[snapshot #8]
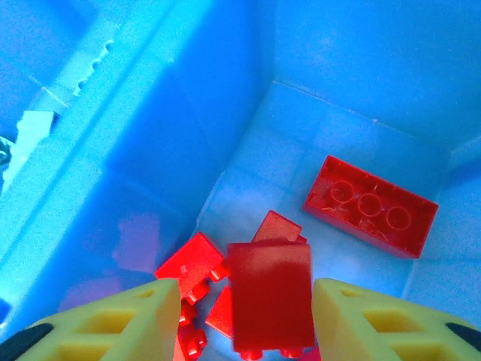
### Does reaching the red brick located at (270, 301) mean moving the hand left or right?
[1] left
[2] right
2

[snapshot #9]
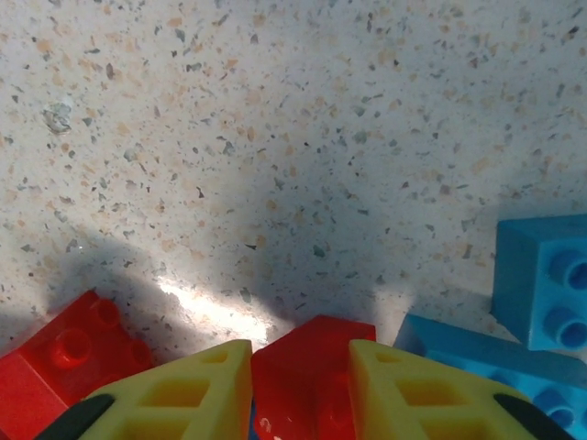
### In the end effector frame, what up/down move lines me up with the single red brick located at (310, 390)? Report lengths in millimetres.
2mm down

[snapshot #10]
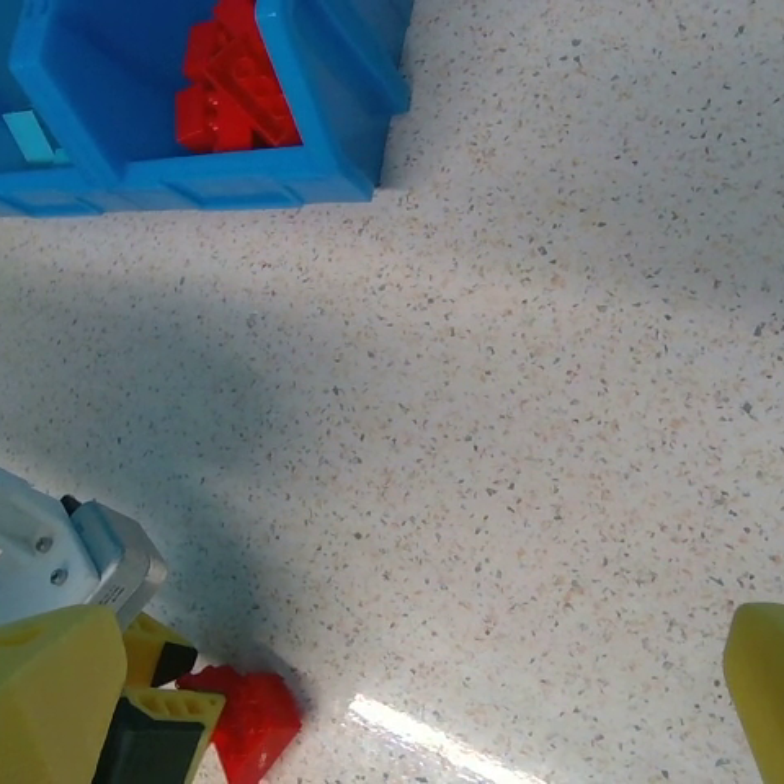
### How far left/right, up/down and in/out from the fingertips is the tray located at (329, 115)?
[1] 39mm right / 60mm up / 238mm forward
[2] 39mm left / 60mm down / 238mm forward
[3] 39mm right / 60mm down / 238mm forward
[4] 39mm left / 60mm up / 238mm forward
4

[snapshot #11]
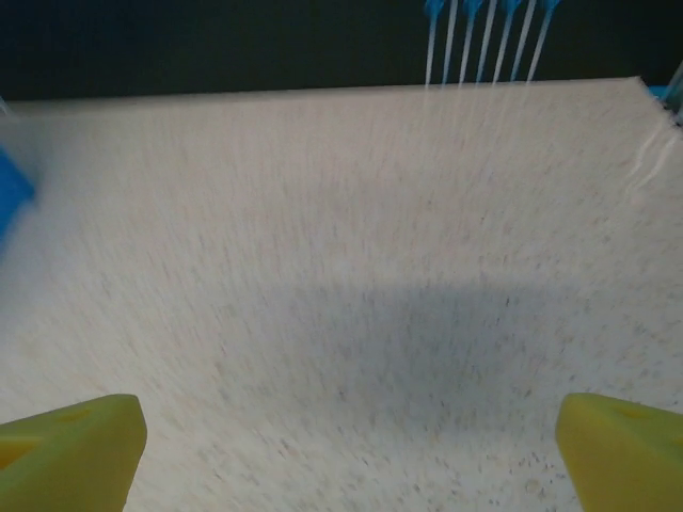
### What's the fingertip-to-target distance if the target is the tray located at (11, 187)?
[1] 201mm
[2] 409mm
2

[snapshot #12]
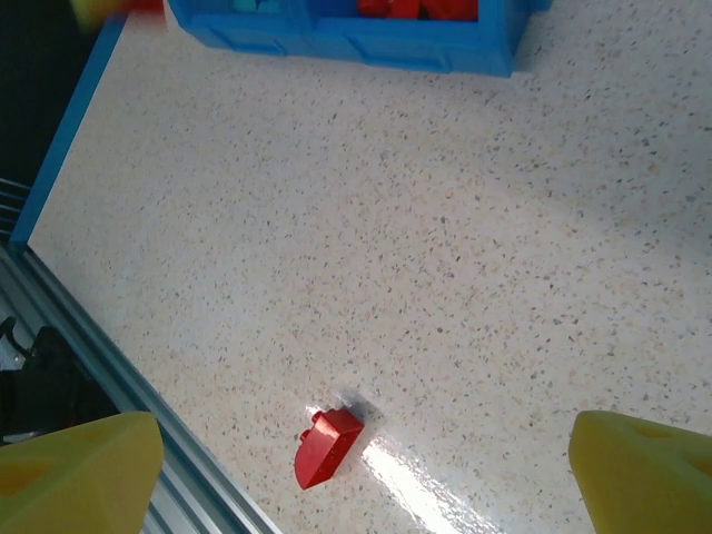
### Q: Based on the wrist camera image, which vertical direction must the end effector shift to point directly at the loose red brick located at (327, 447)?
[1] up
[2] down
2

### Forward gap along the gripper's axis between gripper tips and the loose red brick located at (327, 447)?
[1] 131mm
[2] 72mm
1

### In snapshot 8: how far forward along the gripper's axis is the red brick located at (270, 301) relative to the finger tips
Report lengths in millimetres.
16mm

